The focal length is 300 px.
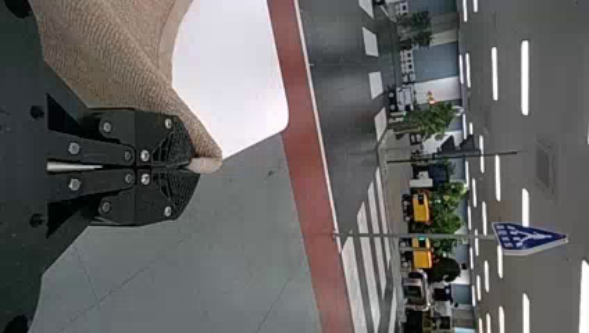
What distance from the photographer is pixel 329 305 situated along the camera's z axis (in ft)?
10.023

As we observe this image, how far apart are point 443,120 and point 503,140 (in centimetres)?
179.3

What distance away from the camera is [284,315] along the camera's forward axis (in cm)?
217.0

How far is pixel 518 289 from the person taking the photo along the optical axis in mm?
6707

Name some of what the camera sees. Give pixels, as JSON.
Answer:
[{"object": "towel", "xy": [110, 56]}]

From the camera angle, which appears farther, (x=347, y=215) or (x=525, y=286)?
(x=525, y=286)

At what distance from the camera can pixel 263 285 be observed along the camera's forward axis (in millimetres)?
1956

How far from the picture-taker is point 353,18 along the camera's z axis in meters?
5.415

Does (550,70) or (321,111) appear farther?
(550,70)

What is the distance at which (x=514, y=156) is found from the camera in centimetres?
632.8

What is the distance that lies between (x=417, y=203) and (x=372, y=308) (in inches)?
197.36

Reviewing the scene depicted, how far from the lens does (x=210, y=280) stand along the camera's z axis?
151.1cm

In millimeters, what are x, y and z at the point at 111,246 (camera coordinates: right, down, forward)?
(-664, 288, 1062)

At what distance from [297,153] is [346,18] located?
3262 millimetres

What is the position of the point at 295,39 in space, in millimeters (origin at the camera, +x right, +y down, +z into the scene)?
(-36, -1174, 2805)

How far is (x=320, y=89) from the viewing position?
335.8 centimetres

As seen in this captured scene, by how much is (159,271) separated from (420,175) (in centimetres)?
1299.9

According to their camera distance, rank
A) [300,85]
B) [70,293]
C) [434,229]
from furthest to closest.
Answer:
[434,229] > [300,85] > [70,293]
